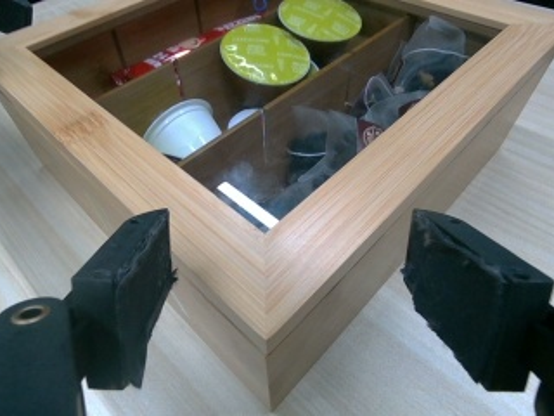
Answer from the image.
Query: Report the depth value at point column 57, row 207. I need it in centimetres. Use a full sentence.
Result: Point column 57, row 207 has a depth from the camera of 23.7 centimetres.
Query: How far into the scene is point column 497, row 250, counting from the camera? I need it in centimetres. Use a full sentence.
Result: From the lens, point column 497, row 250 is about 7.6 centimetres away.
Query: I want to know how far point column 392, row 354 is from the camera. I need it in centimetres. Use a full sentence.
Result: In camera coordinates, point column 392, row 354 has a depth of 17.8 centimetres.
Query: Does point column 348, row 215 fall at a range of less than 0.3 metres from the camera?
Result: yes
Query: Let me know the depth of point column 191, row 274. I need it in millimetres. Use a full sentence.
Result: Point column 191, row 274 is at a depth of 111 millimetres.
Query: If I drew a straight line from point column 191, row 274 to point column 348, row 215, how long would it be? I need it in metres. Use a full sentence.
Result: The 3D distance between point column 191, row 274 and point column 348, row 215 comes to 0.052 metres.
